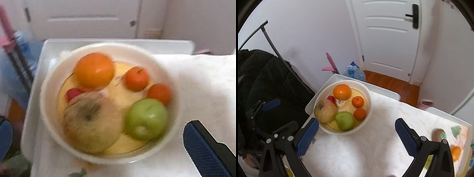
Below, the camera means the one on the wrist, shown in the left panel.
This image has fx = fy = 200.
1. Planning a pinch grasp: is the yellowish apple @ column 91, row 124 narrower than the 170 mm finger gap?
Yes.
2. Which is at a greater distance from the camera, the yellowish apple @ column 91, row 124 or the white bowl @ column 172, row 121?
The white bowl sits farther back.
